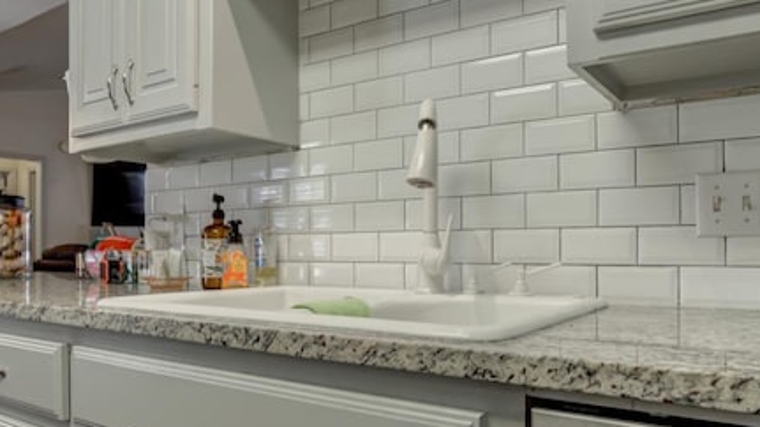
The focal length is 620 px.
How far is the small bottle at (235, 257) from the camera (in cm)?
164.2
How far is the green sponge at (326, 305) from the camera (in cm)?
121.0
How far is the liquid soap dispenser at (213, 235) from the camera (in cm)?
161.6
